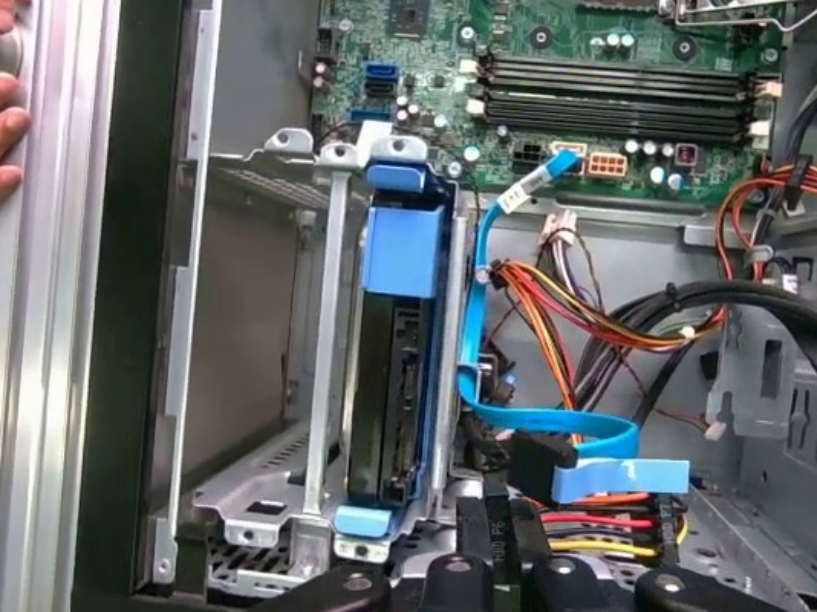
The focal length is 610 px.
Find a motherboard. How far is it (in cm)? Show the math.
Pixel: (511, 37)
Edges: (318, 41), (780, 66)
Span in pixels = sqrt((780 - 318)**2 + (66 - 41)**2) = 463 px
Physical span ~ 24.6 cm
Depth = focal length * physical span / span in pixels = 610 * 24.6 / 463 = 32.4 cm
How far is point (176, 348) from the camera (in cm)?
18.1
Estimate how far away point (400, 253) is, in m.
0.187
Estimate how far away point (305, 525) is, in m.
0.194
